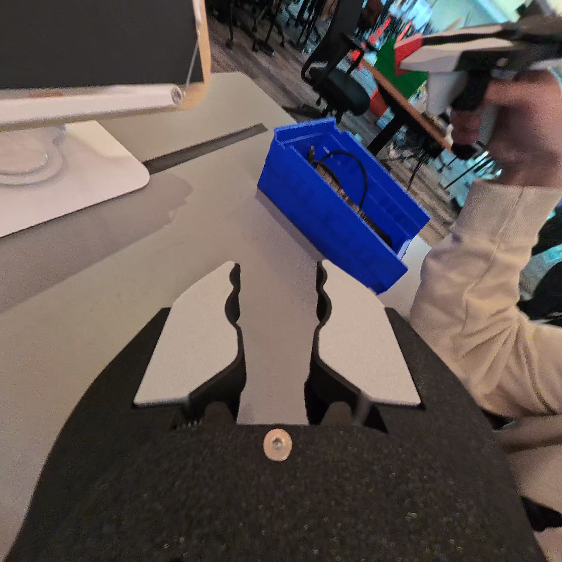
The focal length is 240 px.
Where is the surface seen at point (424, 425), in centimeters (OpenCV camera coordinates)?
(3.4, 3.4, 5.6)

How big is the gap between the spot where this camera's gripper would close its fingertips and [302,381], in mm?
201

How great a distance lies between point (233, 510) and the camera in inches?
1.60

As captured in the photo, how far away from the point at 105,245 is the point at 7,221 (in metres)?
0.076

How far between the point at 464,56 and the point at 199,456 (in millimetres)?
362

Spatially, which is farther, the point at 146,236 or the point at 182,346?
the point at 146,236

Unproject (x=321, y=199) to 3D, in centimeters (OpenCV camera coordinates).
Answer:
(6.0, -12.2, 35.3)

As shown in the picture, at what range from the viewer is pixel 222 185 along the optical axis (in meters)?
0.384

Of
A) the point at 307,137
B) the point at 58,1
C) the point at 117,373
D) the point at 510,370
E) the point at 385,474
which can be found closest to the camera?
the point at 385,474

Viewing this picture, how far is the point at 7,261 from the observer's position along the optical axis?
211mm

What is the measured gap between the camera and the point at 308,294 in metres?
0.362

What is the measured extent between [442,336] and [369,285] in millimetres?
125

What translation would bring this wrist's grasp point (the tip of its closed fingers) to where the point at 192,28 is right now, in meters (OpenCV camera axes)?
(-0.080, -0.224, 0.075)

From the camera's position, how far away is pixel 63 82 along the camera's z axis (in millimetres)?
157

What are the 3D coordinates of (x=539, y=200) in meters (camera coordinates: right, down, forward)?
(0.295, -0.091, 0.269)

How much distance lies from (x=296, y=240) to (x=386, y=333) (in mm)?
337

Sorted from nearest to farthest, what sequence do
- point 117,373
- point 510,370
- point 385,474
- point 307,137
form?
1. point 385,474
2. point 117,373
3. point 510,370
4. point 307,137

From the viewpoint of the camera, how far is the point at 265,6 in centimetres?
262.9

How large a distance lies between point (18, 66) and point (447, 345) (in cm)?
49.9

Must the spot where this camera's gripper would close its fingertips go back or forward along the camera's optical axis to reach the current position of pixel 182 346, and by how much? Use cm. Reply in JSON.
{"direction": "back", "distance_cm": 6.8}

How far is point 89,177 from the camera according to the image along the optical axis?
27.9cm

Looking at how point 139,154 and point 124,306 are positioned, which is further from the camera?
point 139,154

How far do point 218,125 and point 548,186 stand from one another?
500mm

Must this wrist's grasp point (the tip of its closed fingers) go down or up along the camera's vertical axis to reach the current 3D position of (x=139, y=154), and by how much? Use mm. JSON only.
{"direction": "up", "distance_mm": 170}

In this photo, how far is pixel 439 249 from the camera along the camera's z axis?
34.1 cm

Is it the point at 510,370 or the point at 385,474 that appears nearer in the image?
the point at 385,474

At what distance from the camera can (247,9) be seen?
115.82 inches
